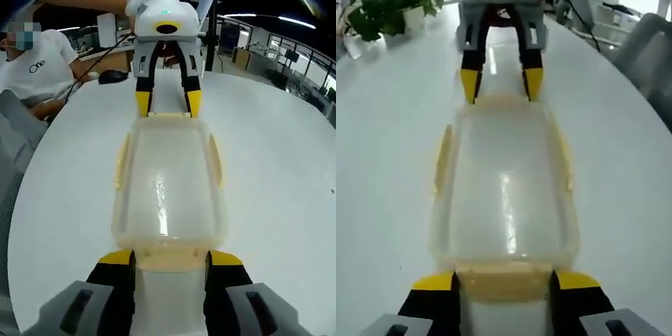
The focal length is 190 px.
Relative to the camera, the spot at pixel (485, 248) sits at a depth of 12.9 cm.
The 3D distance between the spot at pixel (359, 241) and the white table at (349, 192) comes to 6.6 cm.
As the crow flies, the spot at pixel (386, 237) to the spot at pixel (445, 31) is 61.9 cm.
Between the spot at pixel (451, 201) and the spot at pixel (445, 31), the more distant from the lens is the spot at pixel (445, 31).
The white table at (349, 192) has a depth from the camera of 16.2 cm.
